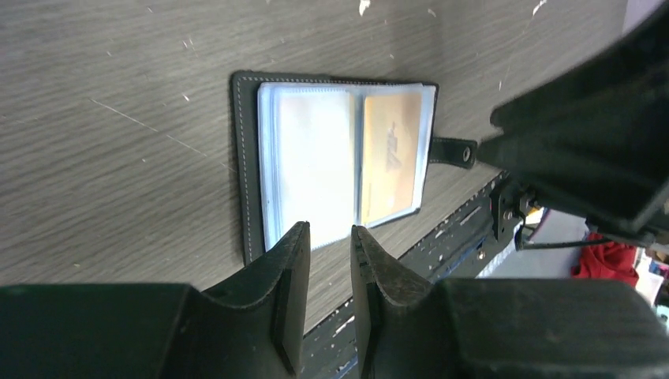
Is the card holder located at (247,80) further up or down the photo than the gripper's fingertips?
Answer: up
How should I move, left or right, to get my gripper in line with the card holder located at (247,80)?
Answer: left
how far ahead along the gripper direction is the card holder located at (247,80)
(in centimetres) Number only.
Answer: 6
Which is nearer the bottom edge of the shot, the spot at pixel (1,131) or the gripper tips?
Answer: the gripper tips
